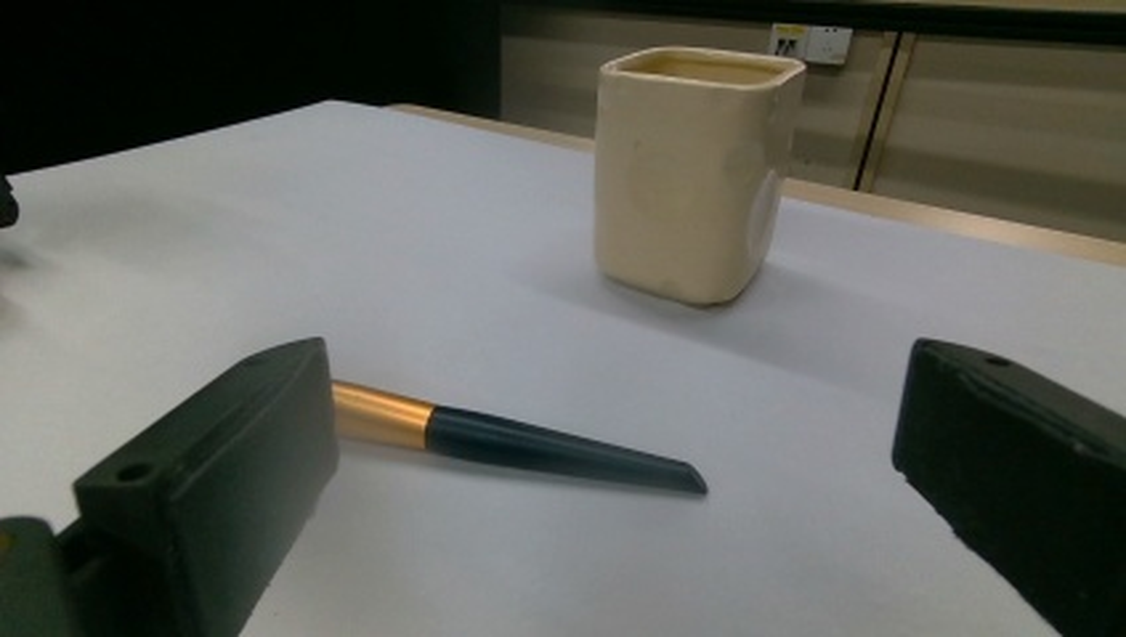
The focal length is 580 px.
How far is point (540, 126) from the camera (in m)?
1.791
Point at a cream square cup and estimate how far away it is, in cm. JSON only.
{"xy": [697, 171], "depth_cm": 24.9}
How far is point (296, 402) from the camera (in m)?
0.075
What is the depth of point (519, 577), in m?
0.170
